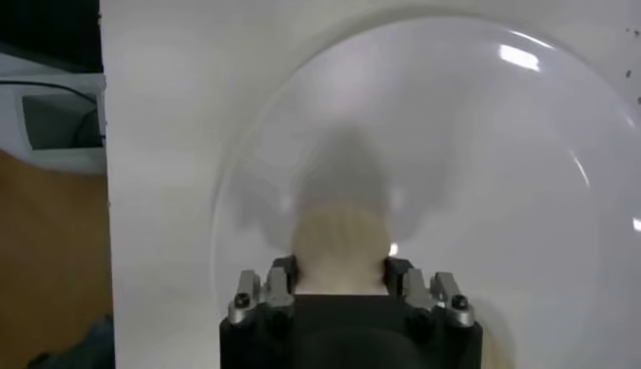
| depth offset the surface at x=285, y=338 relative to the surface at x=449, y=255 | -0.108 metres |
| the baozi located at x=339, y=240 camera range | 0.228 metres |
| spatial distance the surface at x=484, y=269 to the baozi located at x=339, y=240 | 0.111 metres |
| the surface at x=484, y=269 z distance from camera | 0.241 metres |
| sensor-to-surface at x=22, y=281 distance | 0.999 metres |
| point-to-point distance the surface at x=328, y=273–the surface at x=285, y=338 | 0.091 metres |
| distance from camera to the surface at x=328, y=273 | 0.222 metres |
